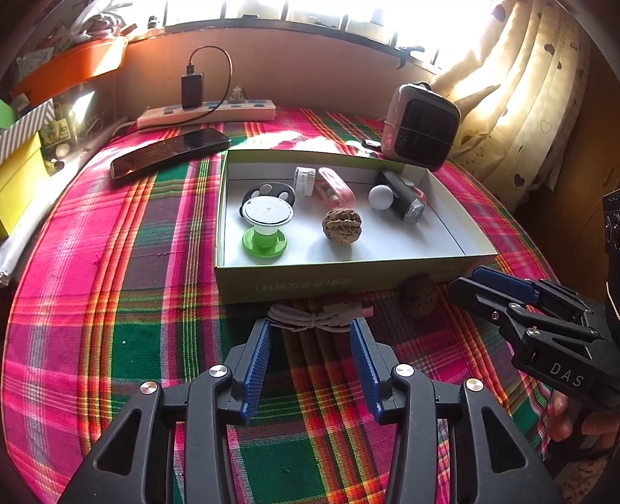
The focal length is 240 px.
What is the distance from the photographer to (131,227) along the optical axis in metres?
0.17

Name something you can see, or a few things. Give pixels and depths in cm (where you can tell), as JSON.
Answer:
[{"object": "coiled cable", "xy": [313, 316]}, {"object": "box", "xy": [349, 285], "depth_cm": 15.2}]

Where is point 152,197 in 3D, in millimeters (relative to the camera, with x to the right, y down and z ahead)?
(-158, -57, 200)

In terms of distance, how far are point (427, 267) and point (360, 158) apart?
0.482ft

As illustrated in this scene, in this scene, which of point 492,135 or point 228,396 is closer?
point 228,396

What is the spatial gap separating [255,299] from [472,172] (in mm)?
833

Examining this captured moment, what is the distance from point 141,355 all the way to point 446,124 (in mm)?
442

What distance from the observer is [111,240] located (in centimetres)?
15.6

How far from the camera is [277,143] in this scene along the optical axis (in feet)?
1.03

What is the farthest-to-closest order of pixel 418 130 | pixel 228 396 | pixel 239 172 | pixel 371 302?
pixel 418 130, pixel 239 172, pixel 371 302, pixel 228 396

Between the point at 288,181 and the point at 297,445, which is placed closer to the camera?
the point at 297,445

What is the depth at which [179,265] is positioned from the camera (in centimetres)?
15.6

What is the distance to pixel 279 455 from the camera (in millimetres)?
90

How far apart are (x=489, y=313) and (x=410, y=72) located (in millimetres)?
649

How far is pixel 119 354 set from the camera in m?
0.10

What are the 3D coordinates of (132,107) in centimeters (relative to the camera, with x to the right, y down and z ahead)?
(-42.9, -35.9, 38.6)

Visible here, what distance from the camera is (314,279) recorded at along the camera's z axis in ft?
0.45

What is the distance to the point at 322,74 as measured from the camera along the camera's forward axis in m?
0.46
